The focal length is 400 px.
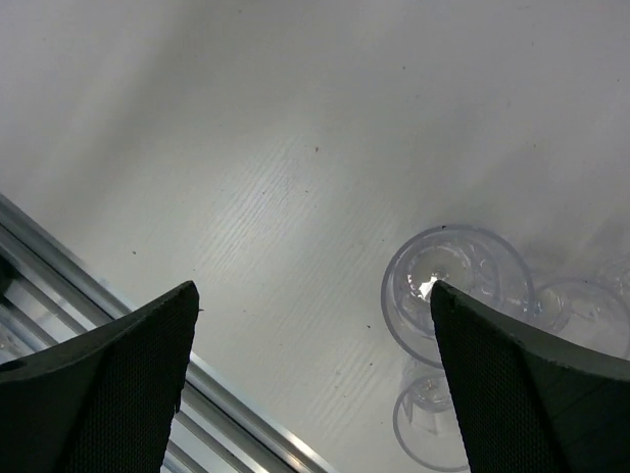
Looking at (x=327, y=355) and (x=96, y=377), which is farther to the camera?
(x=327, y=355)

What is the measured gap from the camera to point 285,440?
342mm

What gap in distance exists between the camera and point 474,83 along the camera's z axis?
11.61 inches

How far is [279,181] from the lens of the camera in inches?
12.88

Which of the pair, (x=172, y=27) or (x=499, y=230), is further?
(x=172, y=27)

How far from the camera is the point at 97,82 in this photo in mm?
352

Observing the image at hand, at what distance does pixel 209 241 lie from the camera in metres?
0.341

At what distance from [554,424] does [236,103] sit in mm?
315

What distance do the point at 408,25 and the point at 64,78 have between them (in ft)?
0.996

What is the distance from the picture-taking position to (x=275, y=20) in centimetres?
31.9

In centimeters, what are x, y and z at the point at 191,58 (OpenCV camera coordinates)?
(-10.4, -15.0, 33.5)

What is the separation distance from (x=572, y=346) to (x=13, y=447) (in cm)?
10.4

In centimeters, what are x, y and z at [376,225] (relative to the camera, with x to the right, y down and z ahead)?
(4.8, -0.9, 31.5)

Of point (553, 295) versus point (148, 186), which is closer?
point (553, 295)

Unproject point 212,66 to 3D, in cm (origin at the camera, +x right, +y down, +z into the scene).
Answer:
(-8.5, -14.1, 33.2)

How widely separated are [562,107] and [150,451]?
0.323 m

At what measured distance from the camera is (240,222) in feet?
1.100

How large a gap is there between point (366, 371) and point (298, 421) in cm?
7.4

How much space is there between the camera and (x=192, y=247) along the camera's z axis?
34.5 cm

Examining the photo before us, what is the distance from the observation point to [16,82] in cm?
36.7

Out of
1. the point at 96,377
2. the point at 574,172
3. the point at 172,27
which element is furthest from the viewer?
the point at 172,27

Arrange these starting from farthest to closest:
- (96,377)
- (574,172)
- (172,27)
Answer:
(172,27) > (574,172) > (96,377)

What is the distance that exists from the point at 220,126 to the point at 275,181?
6.7cm
